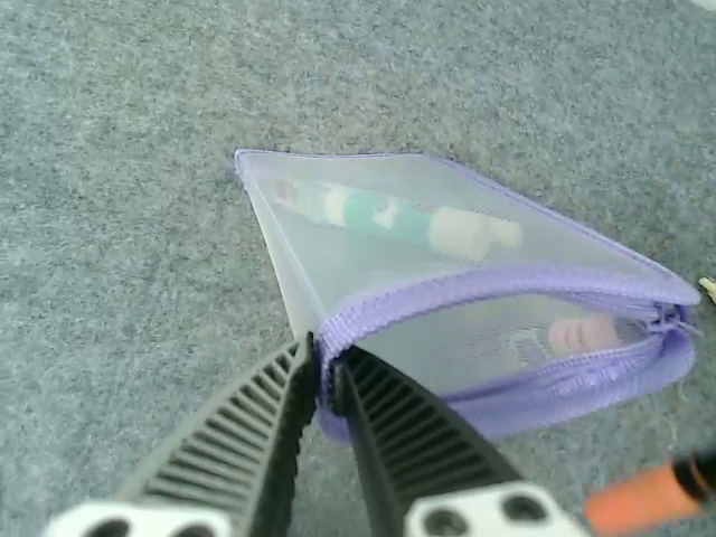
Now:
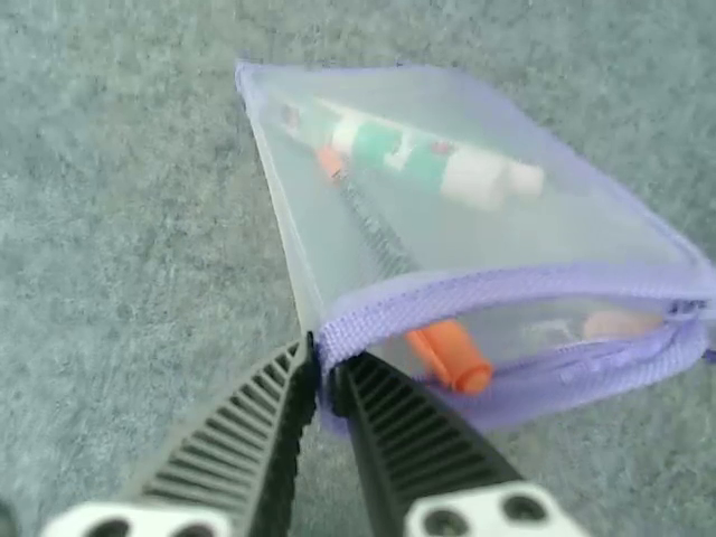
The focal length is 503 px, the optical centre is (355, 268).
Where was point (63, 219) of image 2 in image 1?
[75, 245]
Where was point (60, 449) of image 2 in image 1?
[68, 461]
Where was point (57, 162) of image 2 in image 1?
[71, 194]
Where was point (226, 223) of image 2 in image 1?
[225, 249]
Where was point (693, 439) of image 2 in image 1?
[661, 447]
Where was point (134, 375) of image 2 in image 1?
[138, 390]
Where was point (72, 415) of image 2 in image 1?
[79, 429]
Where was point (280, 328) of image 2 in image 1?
[274, 345]
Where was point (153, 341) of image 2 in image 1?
[156, 359]
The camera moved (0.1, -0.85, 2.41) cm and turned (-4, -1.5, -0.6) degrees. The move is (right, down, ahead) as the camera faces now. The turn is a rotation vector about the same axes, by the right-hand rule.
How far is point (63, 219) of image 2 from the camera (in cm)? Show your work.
Same point in image 1: (75, 245)
Lens distortion: small
Corrected for the turn = (75, 245) rotated by (4, 1.5, 0.6) degrees = (91, 207)
Parallax in x = 91 − 63 = 28 px
Pixels from centre = 91 − 355 = -264 px
Depth = (focal length × move right − pixels from centre × move ahead) / parallax = (503 × 0.1 − (-264) × 2.41) / 28 = (50.3 − (-636.24)) / 28 = 686.54 / 28 = 24.5 cm
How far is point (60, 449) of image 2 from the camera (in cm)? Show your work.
Same point in image 1: (68, 461)
Lens distortion: small
Corrected for the turn = (68, 461) rotated by (4, 1.5, 0.6) degrees = (90, 416)
Parallax in y = 416 − 449 = -33 px
Pixels from centre = 416 − 268 = 148 px
Depth = (focal length × move down − pixels from centre × move ahead) / parallax = (503 × (-0.85) − 148 × 2.41) / (-33) = (-427.55 − 356.68) / (-33) = -784.23 / (-33) = 23.8 cm
